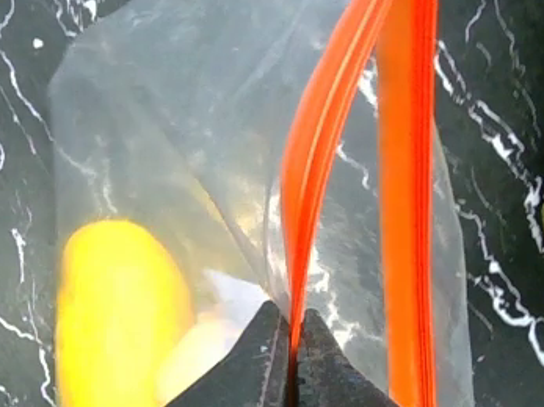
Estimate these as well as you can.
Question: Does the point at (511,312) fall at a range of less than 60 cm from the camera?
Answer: Yep

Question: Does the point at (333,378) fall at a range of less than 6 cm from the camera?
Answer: Nope

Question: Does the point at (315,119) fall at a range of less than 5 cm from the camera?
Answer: Nope

